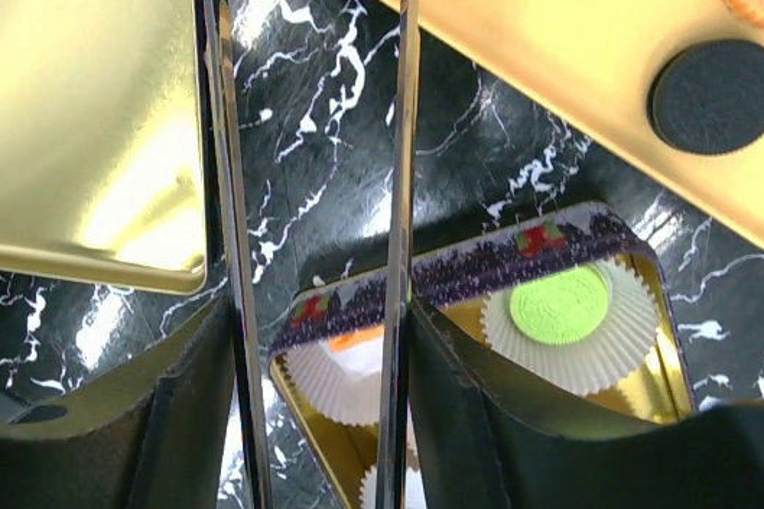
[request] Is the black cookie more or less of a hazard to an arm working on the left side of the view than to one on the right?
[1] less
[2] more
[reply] 1
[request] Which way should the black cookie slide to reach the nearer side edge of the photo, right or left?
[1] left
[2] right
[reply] 2
